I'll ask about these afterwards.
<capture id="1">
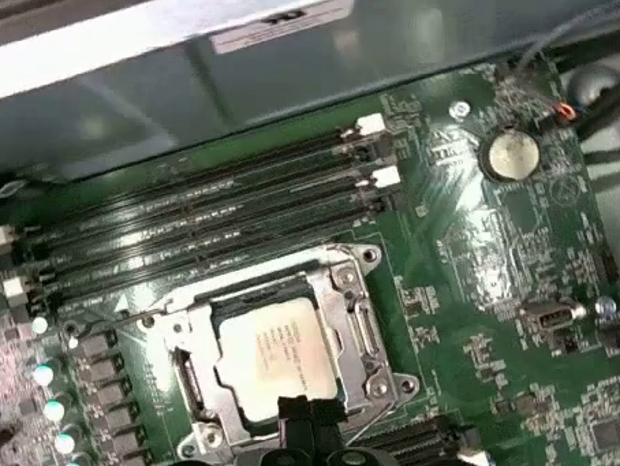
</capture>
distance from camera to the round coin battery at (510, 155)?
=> From where the picture was taken, the round coin battery at (510, 155) is about 21.9 cm away.
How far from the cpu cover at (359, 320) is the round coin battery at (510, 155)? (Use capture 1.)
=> The estimated distance from the cpu cover at (359, 320) to the round coin battery at (510, 155) is 8.9 cm.
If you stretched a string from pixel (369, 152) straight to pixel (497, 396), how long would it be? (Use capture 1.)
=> A straight line from pixel (369, 152) to pixel (497, 396) would be 11.5 cm long.
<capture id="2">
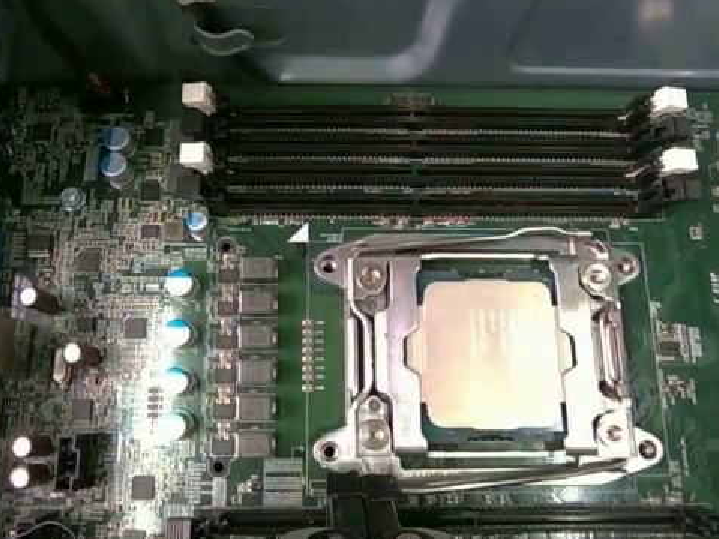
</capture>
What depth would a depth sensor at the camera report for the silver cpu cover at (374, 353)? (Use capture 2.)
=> The distance between the lens and the silver cpu cover at (374, 353) is 17.6 cm.
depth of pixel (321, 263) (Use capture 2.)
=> Judging by eye, pixel (321, 263) is 18.6 cm from the camera.
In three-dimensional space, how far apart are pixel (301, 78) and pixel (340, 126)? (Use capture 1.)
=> A straight line from pixel (301, 78) to pixel (340, 126) would be 5.4 cm long.
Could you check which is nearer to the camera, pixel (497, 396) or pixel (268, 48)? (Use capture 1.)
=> Of pixel (497, 396) and pixel (268, 48), the shallower in depth is pixel (268, 48).
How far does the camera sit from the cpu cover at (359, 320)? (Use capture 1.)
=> The camera sees the cpu cover at (359, 320) at a depth of 21.8 cm.
